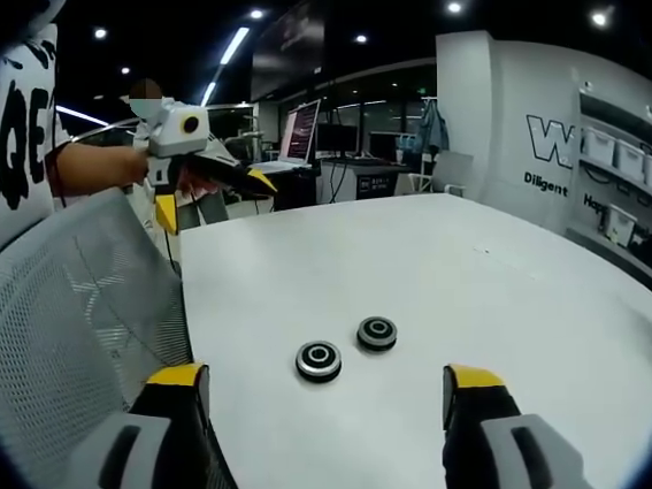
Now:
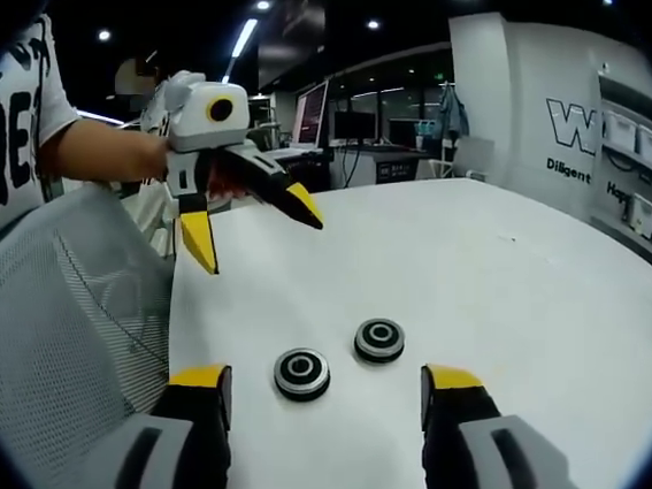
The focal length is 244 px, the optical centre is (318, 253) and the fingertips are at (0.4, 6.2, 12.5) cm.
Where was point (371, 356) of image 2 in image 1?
[372, 345]
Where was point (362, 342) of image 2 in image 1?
[364, 334]
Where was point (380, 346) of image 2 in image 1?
[378, 337]
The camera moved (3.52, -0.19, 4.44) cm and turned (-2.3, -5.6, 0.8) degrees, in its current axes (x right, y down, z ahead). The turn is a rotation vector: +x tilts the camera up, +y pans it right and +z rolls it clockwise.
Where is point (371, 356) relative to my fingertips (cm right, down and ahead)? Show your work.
Same point in image 1: (372, 345)
Lens distortion: small
With the camera's turn undone = (372, 345) rotated by (2.3, 5.6, -0.8) degrees = (398, 335)
Disparity in x = 398 − 371 = 27 px
Pixels from centre = 398 − 318 = 80 px
Depth = (focal length × move right − pixels from centre × move ahead) ÷ disparity = (244 × 3.52 − 80 × 4.44) ÷ 27 = (858.88 − 355.2) ÷ 27 = 503.68 ÷ 27 = 18.7 cm
Right of the camera ≈ 4.5 cm
Down from the camera ≈ 8.5 cm
From the fingertips = (right, down, depth) − fingertips = (4.5, 8.5, 18.7) − (0.4, 6.2, 12.5) = (4.1, 2.3, 6.2) cm
Would the fingertips close on that exact spot? no
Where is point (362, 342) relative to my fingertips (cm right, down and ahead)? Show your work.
Same point in image 1: (364, 334)
Lens distortion: small
With the camera's turn undone = (364, 334) rotated by (2.3, 5.6, -0.8) degrees = (390, 324)
Disparity in x = 390 − 362 = 28 px
Pixels from centre = 390 − 318 = 72 px
Depth = (focal length × move right − pixels from centre × move ahead) ÷ disparity = (244 × 3.52 − 72 × 4.44) ÷ 28 = (858.88 − 319.68) ÷ 28 = 539.2 ÷ 28 = 19.3 cm
Right of the camera ≈ 3.7 cm
Down from the camera ≈ 7.4 cm
From the fingertips = (right, down, depth) − fingertips = (3.7, 7.4, 19.3) − (0.4, 6.2, 12.5) = (3.3, 1.2, 6.8) cm
Would the fingertips close on that exact spot? no
